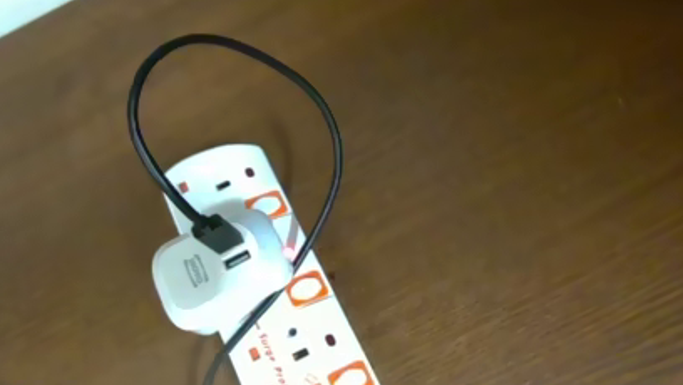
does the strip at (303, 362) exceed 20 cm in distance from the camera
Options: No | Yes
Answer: Yes
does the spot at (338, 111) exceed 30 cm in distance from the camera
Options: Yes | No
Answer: Yes
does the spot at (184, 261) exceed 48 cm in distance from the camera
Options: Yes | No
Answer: No
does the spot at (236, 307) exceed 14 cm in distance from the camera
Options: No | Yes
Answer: Yes
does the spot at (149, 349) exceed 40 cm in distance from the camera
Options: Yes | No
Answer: No
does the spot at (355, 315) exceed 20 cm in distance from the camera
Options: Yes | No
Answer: Yes
